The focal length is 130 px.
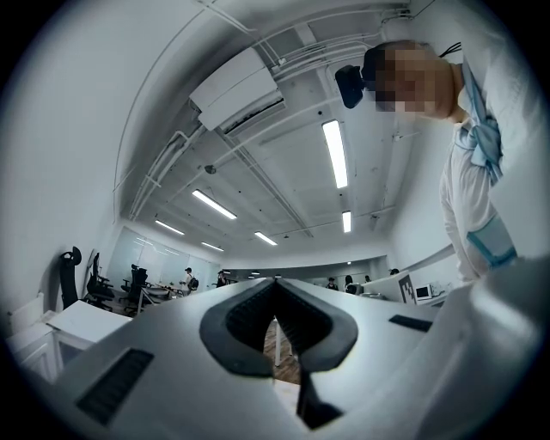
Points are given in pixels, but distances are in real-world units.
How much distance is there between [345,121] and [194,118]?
89.03 inches

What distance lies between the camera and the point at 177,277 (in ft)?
14.09

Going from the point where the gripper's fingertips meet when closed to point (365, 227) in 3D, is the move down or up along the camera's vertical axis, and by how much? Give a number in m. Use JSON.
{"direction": "down", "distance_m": 0.312}

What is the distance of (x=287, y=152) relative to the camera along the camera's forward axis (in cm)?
237.2

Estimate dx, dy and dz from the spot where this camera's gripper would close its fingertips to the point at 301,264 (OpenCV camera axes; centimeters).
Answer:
(102.2, 182.2, 492.6)

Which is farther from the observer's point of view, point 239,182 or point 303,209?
point 303,209

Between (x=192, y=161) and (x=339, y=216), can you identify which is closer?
(x=192, y=161)

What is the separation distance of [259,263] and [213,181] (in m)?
3.90

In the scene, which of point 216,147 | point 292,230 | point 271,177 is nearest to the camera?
point 216,147

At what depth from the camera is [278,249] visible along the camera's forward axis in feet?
18.23

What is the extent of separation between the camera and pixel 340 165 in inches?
69.58

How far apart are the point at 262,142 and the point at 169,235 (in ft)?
18.12

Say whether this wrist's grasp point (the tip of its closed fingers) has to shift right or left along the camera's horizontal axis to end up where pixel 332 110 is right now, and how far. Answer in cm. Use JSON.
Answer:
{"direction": "right", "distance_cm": 86.2}

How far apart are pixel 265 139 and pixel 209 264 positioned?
225.99 inches

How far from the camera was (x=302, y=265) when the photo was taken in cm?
499.6

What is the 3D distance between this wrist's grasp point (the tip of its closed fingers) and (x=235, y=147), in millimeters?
2112

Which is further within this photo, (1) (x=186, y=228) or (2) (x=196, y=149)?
(1) (x=186, y=228)

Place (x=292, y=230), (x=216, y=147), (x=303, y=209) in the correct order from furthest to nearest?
(x=292, y=230), (x=303, y=209), (x=216, y=147)

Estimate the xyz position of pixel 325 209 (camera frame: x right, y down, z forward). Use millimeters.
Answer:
(1520, -271, 3835)

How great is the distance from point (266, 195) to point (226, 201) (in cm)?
132.3

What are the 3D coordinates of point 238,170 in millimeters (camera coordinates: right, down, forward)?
(-867, -1107, 2858)

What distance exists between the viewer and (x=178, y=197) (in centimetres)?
363.5

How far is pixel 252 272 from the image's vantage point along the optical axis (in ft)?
18.01

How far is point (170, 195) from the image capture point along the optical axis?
11.927 feet

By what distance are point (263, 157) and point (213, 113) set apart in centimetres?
138.3

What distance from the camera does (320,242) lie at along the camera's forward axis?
16.964 feet

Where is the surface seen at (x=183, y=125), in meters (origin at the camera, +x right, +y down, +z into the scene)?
(-1.586, -1.603, 1.663)
